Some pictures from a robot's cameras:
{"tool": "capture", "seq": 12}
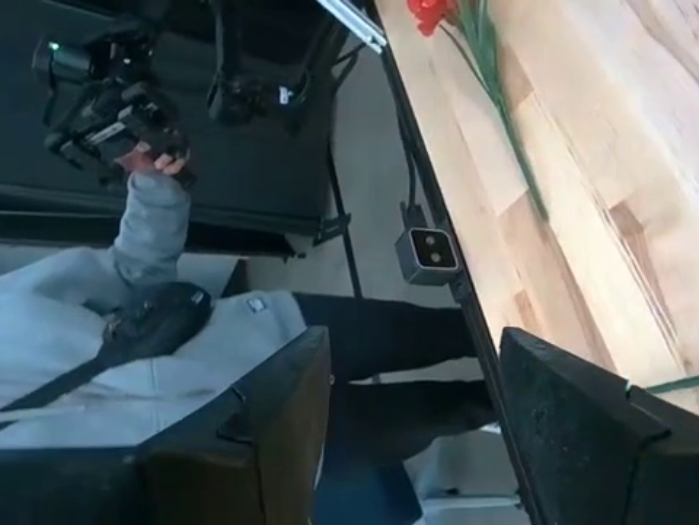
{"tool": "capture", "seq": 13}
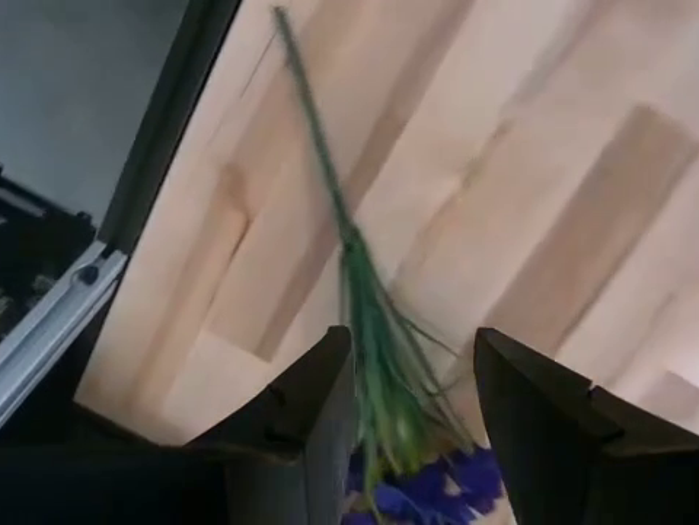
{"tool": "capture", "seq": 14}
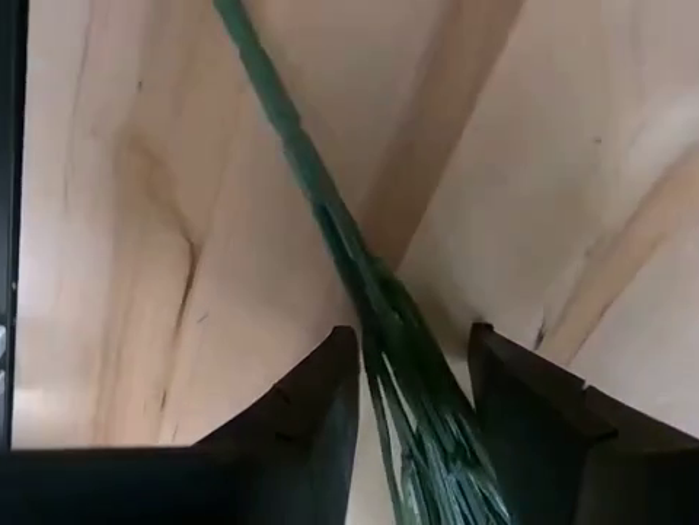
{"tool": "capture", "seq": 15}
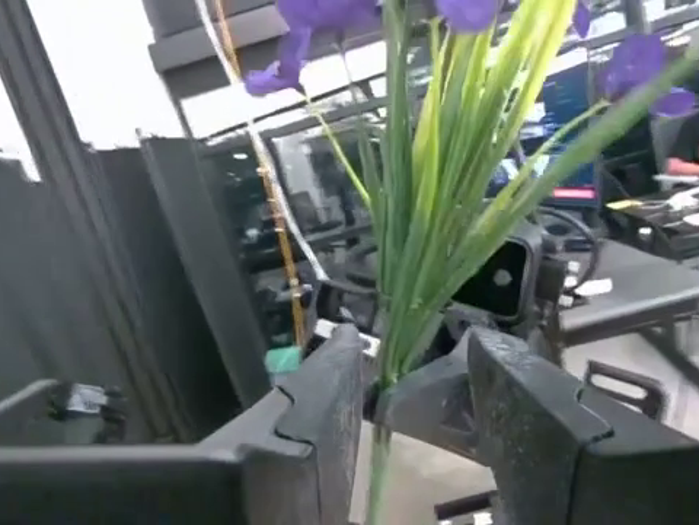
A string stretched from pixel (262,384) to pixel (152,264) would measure 1206 mm.
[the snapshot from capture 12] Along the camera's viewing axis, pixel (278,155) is 2584 mm out.
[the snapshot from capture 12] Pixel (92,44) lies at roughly 649 mm from the camera.
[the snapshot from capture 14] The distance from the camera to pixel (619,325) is 83 mm.
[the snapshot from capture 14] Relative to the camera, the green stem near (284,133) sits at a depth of 82 mm.
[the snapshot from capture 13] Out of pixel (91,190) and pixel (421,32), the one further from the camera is pixel (91,190).
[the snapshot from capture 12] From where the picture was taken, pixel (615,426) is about 61 mm away.
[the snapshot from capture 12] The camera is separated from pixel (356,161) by 2447 mm.
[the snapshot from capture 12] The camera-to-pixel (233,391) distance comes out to 75 mm.
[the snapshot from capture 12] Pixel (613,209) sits 297 mm from the camera.
